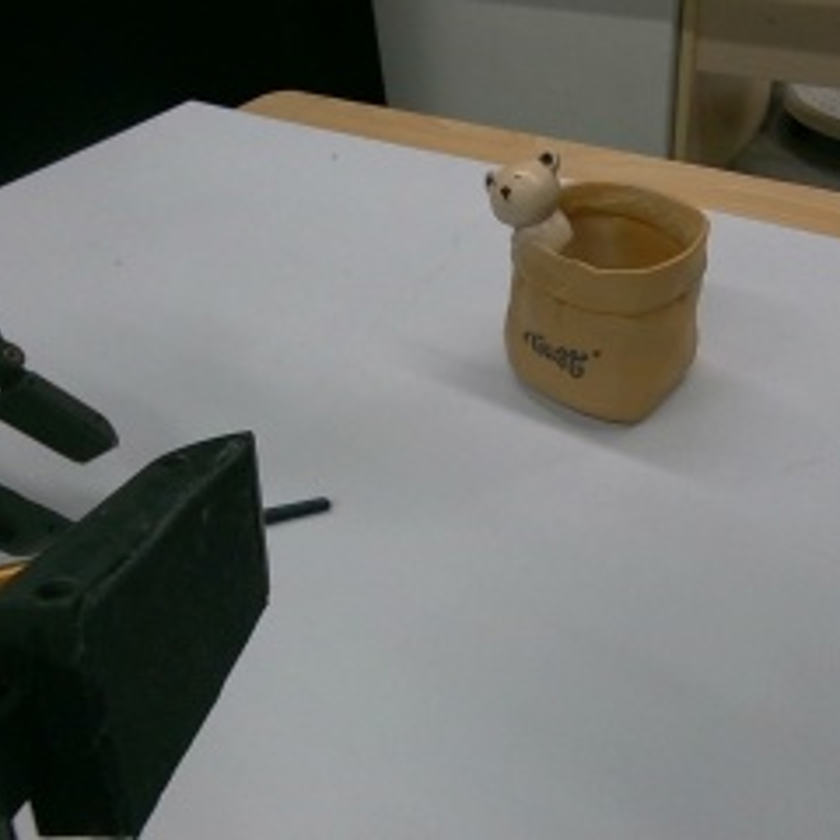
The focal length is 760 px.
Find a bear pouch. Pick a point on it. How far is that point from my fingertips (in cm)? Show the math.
Where the fingertips would meet: at (573, 463), depth: about 11.2 cm
Bear pouch: at (603, 295), depth: about 28.2 cm
Ahead = object depth - fingertip depth = 28.2 - 11.2 = 17.0 cm
Right of the fingertips: about 2.5 cm
Down from the fingertips: about -5.2 cm
Straight-line distance = sqrt(ahead^2 + right^2 + down^2) = sqrt(17.0^2 + 2.5^2 + (-5.2)^2) = 18.0 cm
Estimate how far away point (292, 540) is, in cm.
29.0
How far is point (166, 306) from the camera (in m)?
0.420
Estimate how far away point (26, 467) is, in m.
0.331
